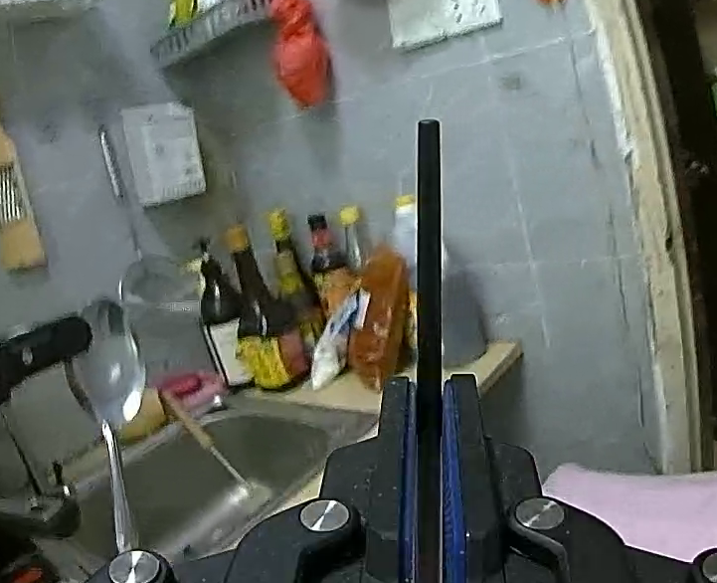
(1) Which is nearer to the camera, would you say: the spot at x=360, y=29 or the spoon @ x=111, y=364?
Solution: The spoon @ x=111, y=364.
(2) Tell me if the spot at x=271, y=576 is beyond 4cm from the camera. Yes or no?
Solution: Yes.
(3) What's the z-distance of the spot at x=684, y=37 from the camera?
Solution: 130.0cm.
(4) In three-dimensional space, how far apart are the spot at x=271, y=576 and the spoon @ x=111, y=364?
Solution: 18.6cm.
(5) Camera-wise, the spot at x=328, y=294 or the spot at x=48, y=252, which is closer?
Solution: The spot at x=48, y=252.
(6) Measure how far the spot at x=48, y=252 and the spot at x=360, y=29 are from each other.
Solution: 59.3cm.
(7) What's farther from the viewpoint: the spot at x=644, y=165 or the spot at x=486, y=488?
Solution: The spot at x=644, y=165.
